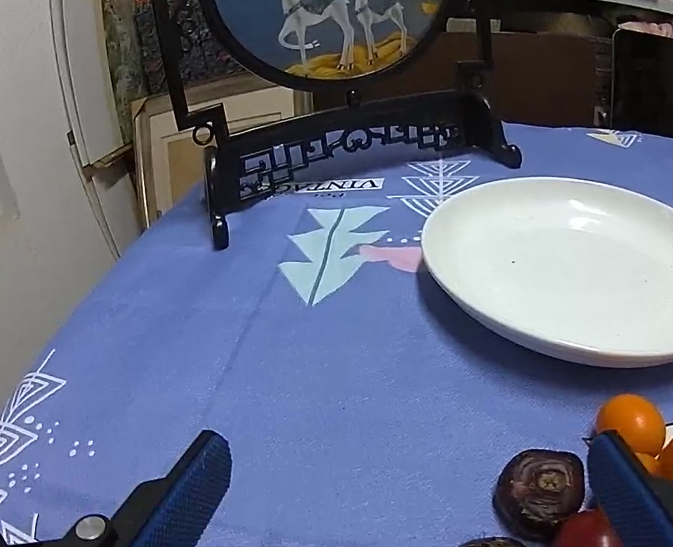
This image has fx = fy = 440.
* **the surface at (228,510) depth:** 196 millimetres
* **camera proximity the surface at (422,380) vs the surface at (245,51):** The surface at (422,380)
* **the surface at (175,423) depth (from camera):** 252 millimetres
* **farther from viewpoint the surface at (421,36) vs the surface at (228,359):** The surface at (421,36)
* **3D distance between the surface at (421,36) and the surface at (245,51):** 211 millimetres
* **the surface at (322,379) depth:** 267 millimetres
